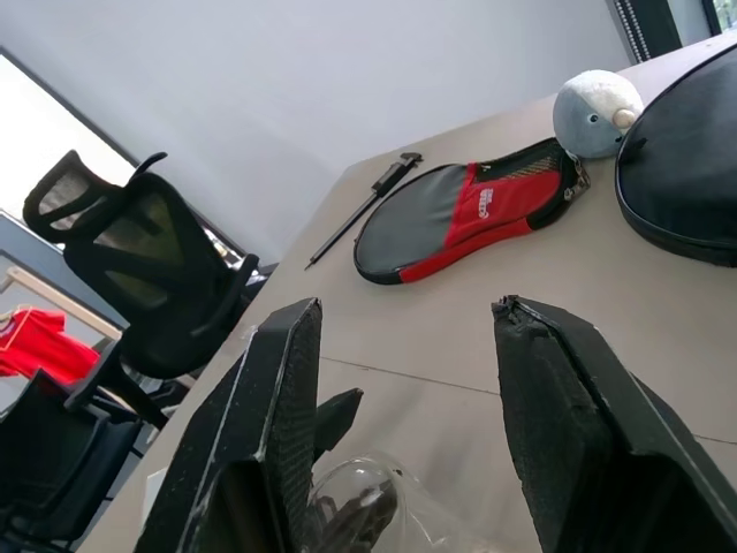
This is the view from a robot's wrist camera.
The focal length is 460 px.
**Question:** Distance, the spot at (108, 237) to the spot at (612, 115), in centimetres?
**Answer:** I get 112.2 cm.

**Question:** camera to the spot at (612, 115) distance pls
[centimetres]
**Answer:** Estimated at 37.5 cm.

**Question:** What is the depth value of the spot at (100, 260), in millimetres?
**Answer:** It's about 1147 mm away.

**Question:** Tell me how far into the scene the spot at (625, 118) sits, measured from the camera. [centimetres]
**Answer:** It's about 37.3 cm away.

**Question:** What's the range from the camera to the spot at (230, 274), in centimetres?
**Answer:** Approximately 103.2 cm.

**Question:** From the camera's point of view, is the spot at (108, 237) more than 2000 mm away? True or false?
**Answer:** false

